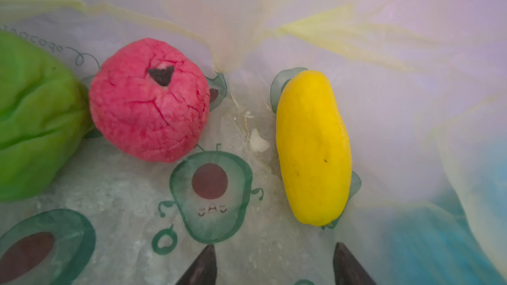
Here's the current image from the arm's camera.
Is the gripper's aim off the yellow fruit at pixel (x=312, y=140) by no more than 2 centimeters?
No.
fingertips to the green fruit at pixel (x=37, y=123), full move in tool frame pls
Left by 11.3 centimeters / up by 5.0 centimeters / forward by 3.1 centimeters.
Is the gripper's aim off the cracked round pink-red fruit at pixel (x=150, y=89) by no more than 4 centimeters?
No.
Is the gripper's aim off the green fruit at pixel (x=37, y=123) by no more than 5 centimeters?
No.
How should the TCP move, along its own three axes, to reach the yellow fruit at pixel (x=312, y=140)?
Right by 2.8 centimeters / up by 2.7 centimeters / forward by 5.7 centimeters.
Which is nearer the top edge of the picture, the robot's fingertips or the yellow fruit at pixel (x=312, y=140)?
The yellow fruit at pixel (x=312, y=140).
